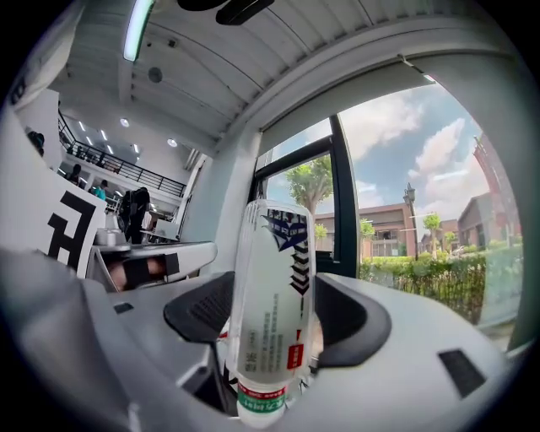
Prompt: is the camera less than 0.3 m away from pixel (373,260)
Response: No.

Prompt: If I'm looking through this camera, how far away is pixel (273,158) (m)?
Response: Roughly 1.30 m.

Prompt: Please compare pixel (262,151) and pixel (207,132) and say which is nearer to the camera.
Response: Pixel (262,151).

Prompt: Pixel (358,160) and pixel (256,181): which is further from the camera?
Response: Pixel (256,181).

